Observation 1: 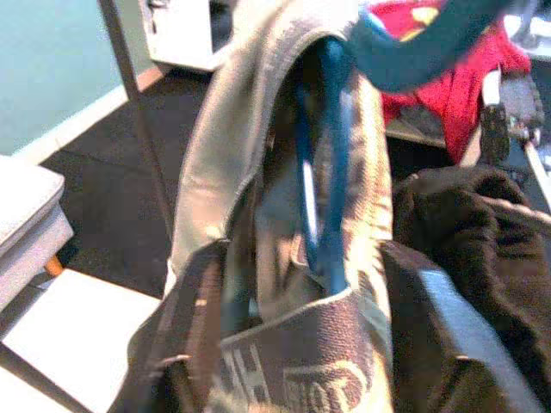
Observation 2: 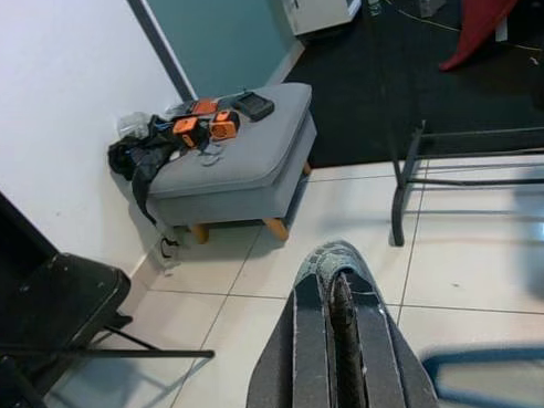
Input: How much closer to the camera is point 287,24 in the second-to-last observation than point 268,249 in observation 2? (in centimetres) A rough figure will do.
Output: 132
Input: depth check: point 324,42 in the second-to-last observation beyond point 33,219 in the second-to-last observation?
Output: No.
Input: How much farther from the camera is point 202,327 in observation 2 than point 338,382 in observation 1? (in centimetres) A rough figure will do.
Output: 118
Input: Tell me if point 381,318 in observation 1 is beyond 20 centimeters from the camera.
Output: No.
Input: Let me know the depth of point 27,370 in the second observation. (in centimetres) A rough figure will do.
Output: 90
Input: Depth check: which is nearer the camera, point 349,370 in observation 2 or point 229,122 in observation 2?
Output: point 349,370 in observation 2
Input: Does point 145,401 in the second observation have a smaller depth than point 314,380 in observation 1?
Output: No.
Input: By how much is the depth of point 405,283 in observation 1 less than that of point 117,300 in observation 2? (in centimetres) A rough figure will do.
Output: 89
